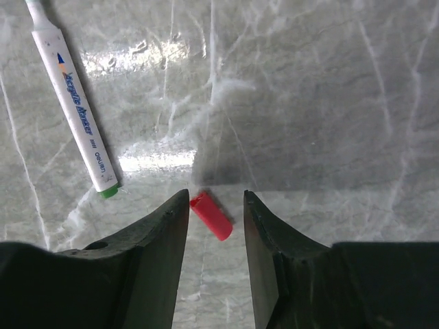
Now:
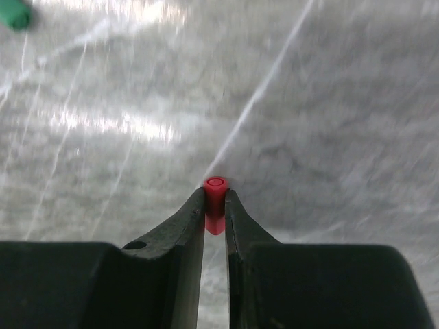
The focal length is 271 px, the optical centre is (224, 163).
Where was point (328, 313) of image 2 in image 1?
on the gripper
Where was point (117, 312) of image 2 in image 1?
on the gripper
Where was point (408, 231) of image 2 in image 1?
out of view
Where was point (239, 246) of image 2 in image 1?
on the gripper
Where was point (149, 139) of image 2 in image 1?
out of view
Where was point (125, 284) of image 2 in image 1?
on the gripper
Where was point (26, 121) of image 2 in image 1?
out of view
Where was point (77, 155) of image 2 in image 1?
out of view
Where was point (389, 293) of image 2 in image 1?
on the gripper
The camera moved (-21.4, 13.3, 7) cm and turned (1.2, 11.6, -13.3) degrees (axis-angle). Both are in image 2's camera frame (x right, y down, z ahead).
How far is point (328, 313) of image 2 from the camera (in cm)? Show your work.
Match in image 1: it moves with the camera, so can't triangulate
Estimated depth ≈ 3.0 cm
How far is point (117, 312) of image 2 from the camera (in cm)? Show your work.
Match in image 1: it moves with the camera, so can't triangulate
Estimated depth ≈ 4.0 cm
